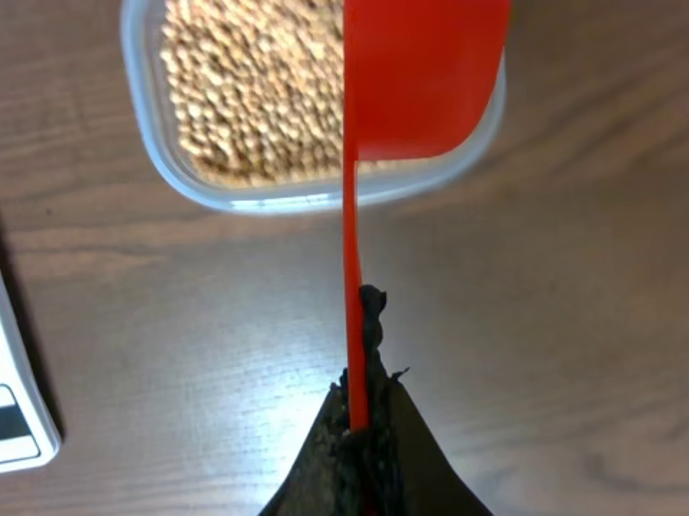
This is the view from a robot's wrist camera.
What depth would a depth sensor at the camera report for the surface at <607, 70>?

About 10.3 in

Where along the depth axis is the surface at <350, 426>, counting from the camera?

About 2.9 in

Between the surface at <444, 270> and the surface at <5, 274>, what's the distance?

About 10.8 in

How far is the surface at <16, 380> located from the surface at <236, 386>?

About 5.1 in

Compute the depth of the surface at <16, 380> in camera coordinates.

About 11.2 in

The surface at <236, 386> is how far from the camera?

About 11.9 in

Can you tell how far the surface at <527, 492> is from the camera?

About 12.2 in

Where along the depth axis is the surface at <5, 274>, counting from the camera?

About 11.6 in

